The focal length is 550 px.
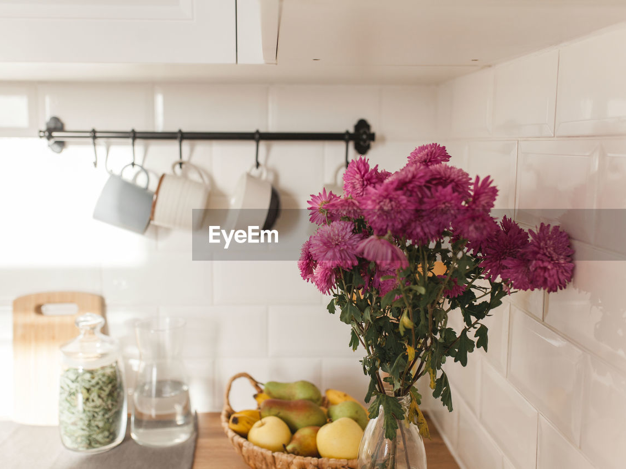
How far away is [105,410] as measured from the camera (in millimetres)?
1035

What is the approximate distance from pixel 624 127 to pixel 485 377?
490 millimetres

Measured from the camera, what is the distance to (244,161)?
3.76 ft

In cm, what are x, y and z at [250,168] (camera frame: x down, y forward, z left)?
(-14, 115, 13)

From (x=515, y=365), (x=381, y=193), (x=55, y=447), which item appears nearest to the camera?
(x=381, y=193)

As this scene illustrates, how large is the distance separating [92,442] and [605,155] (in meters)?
0.97

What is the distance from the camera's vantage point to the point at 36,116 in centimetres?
111

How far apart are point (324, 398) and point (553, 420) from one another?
56cm

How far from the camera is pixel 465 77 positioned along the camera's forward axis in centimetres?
99

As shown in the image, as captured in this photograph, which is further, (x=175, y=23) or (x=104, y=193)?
(x=104, y=193)

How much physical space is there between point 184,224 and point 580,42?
2.46 ft

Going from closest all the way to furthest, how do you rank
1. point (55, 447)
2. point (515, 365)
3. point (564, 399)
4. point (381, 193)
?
point (381, 193) < point (564, 399) < point (515, 365) < point (55, 447)

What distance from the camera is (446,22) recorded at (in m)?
0.54

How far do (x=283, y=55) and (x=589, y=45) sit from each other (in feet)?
1.26

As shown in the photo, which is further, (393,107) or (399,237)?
(393,107)

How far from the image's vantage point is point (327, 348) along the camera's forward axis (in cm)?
120

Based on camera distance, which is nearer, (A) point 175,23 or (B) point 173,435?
(A) point 175,23

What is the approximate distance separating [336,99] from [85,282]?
2.14ft

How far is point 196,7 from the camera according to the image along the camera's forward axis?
2.59ft

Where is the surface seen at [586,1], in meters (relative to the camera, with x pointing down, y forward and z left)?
(-0.19, 0.45, -0.22)

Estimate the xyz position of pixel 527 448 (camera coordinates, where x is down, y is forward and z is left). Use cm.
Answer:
(28, 73, -28)

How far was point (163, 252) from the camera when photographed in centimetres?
116

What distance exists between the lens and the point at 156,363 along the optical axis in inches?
43.7
